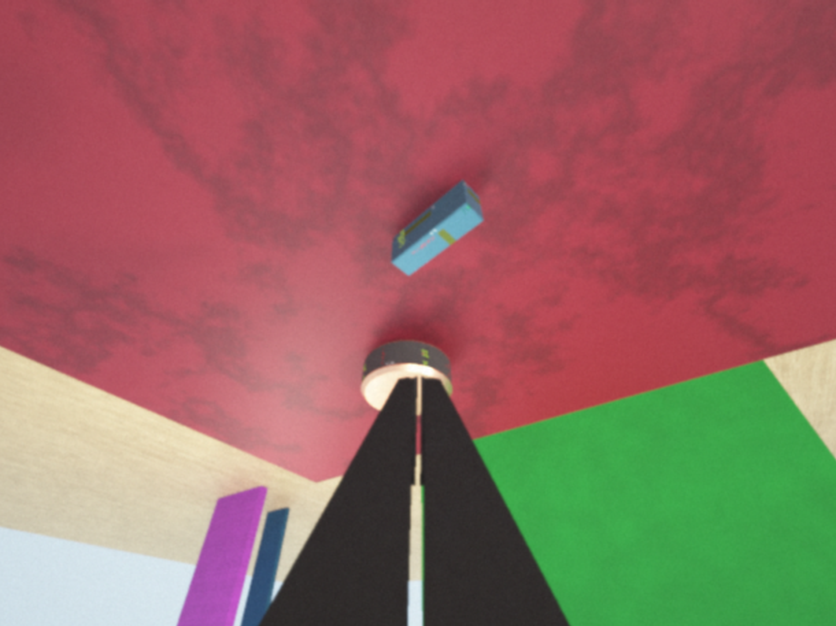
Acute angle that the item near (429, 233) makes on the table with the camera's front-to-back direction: 46 deg
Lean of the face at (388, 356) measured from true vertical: 0 deg
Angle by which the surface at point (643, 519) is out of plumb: 0 deg
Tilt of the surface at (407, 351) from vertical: 0 deg
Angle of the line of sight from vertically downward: 46 deg
